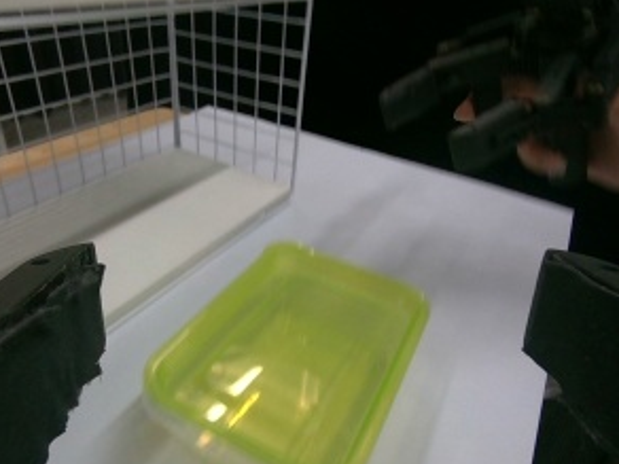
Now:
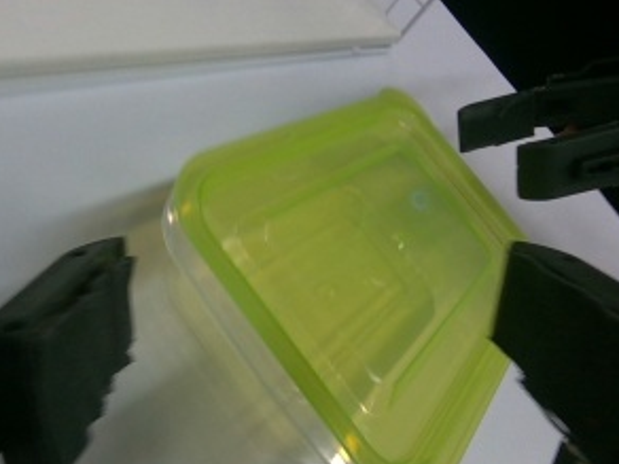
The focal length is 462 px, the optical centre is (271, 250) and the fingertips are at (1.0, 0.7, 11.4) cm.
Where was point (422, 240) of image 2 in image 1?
[354, 328]
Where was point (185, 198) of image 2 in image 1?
[155, 394]
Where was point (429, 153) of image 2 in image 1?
[317, 269]
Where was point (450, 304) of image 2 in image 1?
[396, 354]
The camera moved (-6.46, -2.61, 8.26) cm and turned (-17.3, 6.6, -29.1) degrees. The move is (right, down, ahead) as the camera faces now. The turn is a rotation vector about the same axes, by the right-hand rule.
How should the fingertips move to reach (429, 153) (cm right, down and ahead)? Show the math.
Same point in image 1: (317, 269)
Lens distortion: small
With the camera's turn undone = (317, 269) rotated by (17.3, -6.6, 29.1) degrees = (286, 140)
Parallax in x = 286 − 429 = -143 px
Pixels from centre = 286 − 271 = 15 px
Depth = (focal length × move right − pixels from centre × move ahead) / parallax = (462 × (-6.46) − 15 × 8.26) / (-143) = (-2984.52 − 123.9) / (-143) = -3108.42 / (-143) = 21.7 cm
Right of the camera = (x − centre x) × depth / focal length = (429 − 271) × 21.7 / 462 = 7.4 cm
Down from the camera = (y − centre y) × depth / focal length = (153 − 250) × 21.7 / 462 = -4.6 cm
From the fingertips = (right, down, depth) − fingertips = (7.4, -4.6, 21.7) − (1.0, 0.7, 11.4) = (6.4, -5.3, 10.3) cm
Between the fingers? no
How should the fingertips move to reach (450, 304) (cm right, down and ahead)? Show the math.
Same point in image 1: (396, 354)
Lens distortion: small
With the camera's turn undone = (396, 354) rotated by (17.3, -6.6, 29.1) degrees = (310, 250)
Parallax in x = 310 − 450 = -140 px
Pixels from centre = 310 − 271 = 39 px
Depth = (focal length × move right − pixels from centre × move ahead) / parallax = (462 × (-6.46) − 39 × 8.26) / (-140) = (-2984.52 − 322.14) / (-140) = -3306.66 / (-140) = 23.6 cm
Right of the camera = (x − centre x) × depth / focal length = (450 − 271) × 23.6 / 462 = 9.1 cm
Down from the camera = (y − centre y) × depth / focal length = (304 − 250) × 23.6 / 462 = 2.8 cm
From the fingertips = (right, down, depth) − fingertips = (9.1, 2.8, 23.6) − (1.0, 0.7, 11.4) = (8.1, 2.1, 12.2) cm
Between the fingers? no
